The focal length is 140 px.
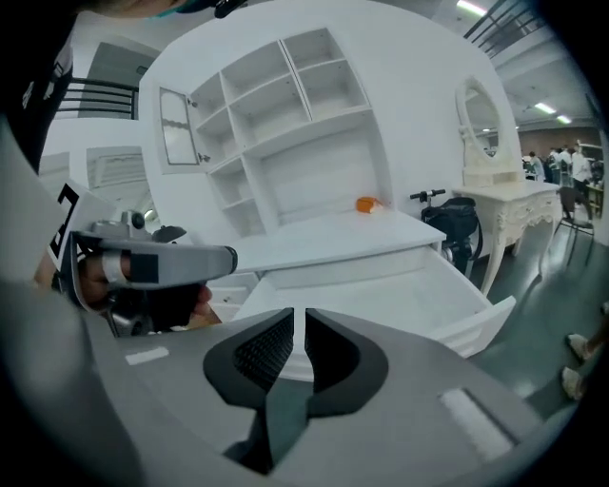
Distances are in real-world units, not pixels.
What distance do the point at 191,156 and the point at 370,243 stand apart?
0.99m

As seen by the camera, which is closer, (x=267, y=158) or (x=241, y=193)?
(x=267, y=158)

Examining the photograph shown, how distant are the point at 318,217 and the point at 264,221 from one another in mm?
342

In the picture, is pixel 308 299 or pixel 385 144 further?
pixel 385 144

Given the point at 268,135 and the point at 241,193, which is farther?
the point at 241,193

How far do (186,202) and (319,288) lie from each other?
142.5 cm

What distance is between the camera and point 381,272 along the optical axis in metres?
0.42

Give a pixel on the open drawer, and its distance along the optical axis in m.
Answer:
[381,291], 0.373 m

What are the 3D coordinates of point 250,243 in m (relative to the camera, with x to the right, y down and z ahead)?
(-0.300, 0.007, 0.799)

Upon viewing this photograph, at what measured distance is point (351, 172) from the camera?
806mm

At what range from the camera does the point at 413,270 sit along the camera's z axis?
392 millimetres

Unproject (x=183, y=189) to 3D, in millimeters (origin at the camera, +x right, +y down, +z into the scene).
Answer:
(-1124, -490, 1076)

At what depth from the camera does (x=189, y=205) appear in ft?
3.70

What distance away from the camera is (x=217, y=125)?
69.9 centimetres

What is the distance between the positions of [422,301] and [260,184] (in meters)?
0.91

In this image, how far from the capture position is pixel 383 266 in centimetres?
41.0

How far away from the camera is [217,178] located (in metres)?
0.79

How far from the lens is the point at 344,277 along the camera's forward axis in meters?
0.45
